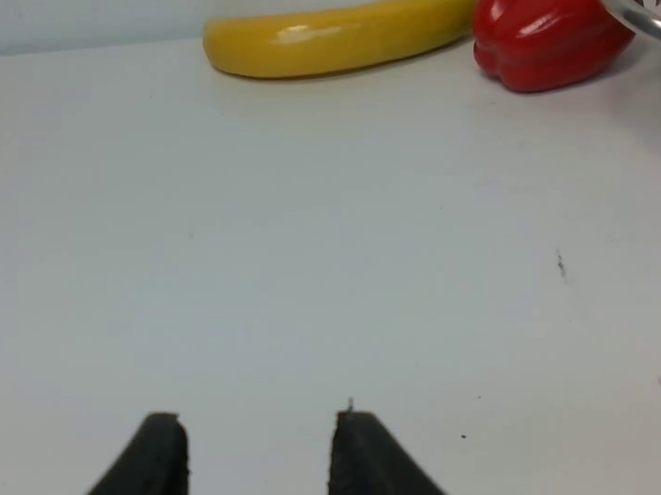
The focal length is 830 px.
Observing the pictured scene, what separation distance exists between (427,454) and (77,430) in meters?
0.124

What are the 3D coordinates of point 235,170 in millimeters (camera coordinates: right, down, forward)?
(-48, -40, 424)

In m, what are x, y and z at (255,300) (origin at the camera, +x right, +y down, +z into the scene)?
(-0.031, 0.022, 0.344)

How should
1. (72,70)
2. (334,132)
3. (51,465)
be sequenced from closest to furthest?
(51,465), (334,132), (72,70)

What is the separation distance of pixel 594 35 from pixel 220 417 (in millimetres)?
276

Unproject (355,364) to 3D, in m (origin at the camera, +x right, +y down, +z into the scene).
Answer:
(0.009, 0.044, 0.313)

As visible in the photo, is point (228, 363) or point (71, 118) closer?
point (228, 363)

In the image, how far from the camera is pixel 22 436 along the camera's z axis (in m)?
0.291

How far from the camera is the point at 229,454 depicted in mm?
282

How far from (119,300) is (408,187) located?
5.80 inches

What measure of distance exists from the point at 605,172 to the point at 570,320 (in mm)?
105

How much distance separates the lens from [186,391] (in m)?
0.306

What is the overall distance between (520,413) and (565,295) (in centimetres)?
6.5

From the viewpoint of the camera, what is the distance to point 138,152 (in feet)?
1.456

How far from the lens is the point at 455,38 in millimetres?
510

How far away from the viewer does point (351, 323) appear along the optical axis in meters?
0.330

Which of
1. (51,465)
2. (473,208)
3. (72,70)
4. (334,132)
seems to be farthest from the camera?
(72,70)

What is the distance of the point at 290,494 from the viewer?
0.268 m

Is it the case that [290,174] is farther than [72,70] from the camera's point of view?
No

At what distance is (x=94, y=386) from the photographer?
0.310m

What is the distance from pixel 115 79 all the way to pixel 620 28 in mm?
288

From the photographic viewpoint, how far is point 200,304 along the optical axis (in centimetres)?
34.4

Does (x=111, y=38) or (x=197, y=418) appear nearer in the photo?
(x=197, y=418)
